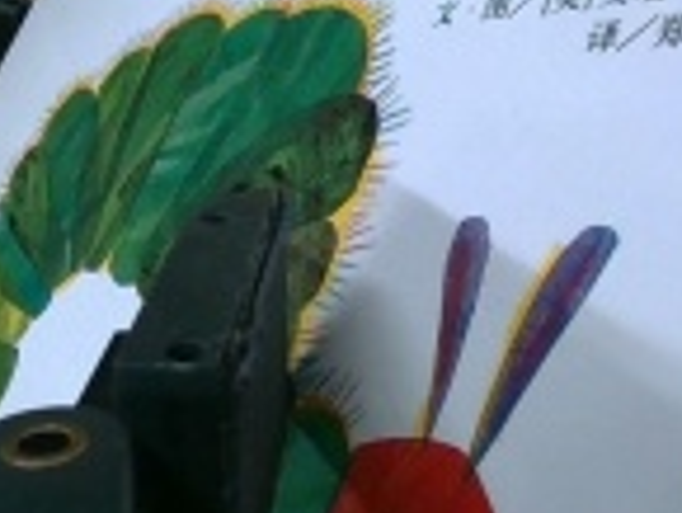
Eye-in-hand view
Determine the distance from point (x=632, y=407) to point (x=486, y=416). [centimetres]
Around 1.3 cm, point to point.
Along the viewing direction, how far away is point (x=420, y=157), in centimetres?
Its depth is about 9.8 cm.
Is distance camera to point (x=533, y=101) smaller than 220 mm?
yes
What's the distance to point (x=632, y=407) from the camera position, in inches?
2.9 in.
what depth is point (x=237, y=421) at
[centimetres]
I'd estimate 7.5 cm.
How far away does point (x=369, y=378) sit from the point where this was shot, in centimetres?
Maybe 10.0 cm.
